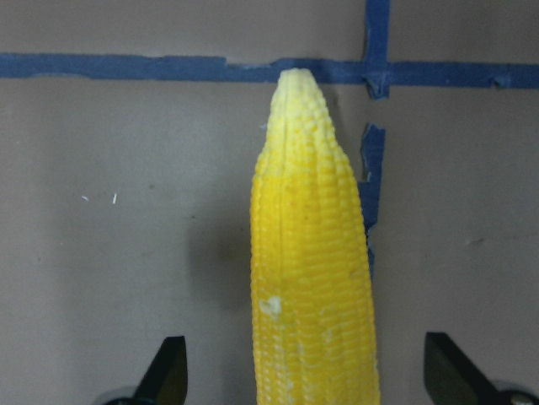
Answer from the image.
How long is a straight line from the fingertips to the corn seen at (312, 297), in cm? 4.5 cm
